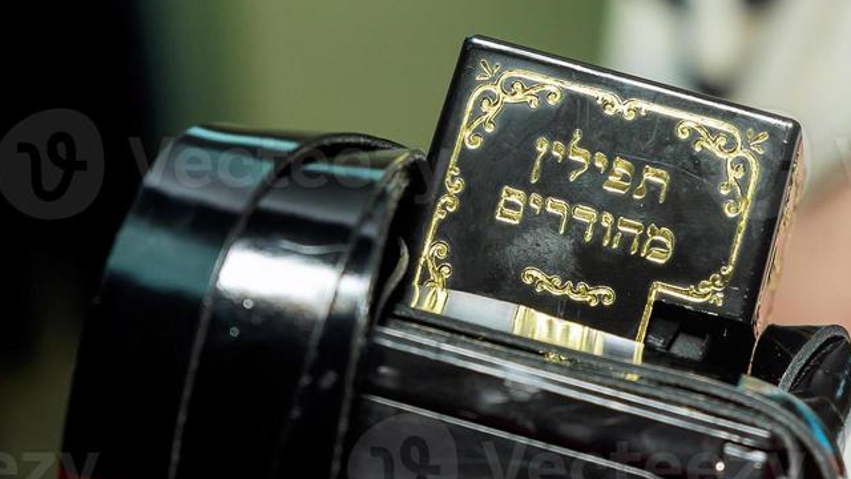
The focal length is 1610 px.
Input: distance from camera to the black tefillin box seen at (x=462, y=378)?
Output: Roughly 0.223 metres
